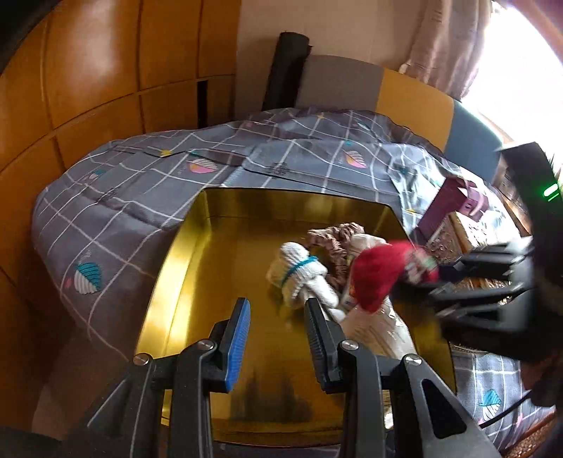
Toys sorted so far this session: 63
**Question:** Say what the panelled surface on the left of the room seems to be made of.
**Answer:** Varnished wood

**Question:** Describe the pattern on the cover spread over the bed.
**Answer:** It has pale crossing lines forming a grid on grey, with small colourful motifs scattered about.

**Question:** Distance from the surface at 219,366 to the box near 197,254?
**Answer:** 221mm

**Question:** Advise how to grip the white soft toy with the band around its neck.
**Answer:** Close the gripper gently around its body and lift without pulling on the neckband.

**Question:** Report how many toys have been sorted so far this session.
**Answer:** 63 toys

